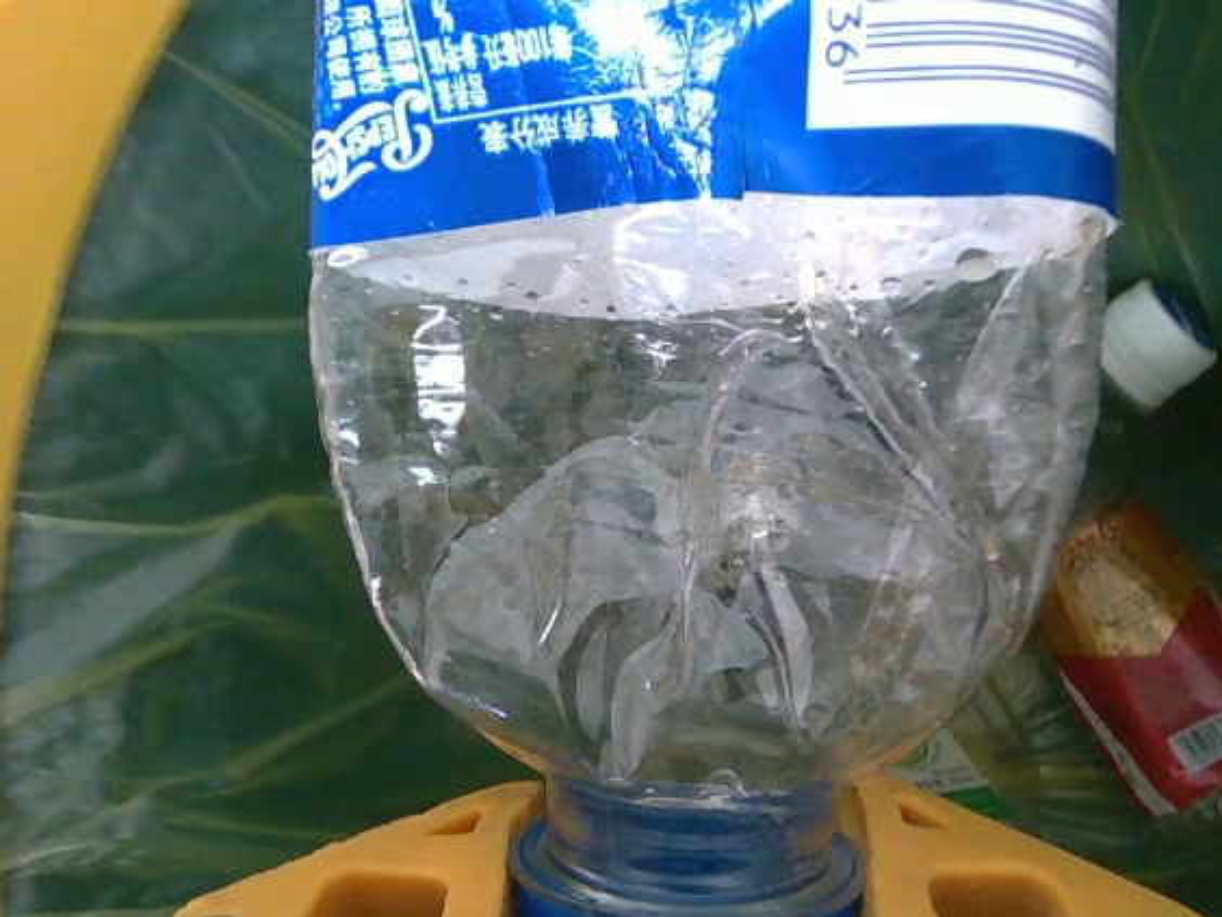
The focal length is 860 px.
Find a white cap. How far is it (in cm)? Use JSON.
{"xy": [1158, 352], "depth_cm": 23.1}
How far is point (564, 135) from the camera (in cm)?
6.5
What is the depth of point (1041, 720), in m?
0.307
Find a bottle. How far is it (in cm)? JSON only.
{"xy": [705, 313], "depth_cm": 6.7}
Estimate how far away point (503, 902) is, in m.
0.067
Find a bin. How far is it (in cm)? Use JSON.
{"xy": [213, 714], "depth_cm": 12.1}
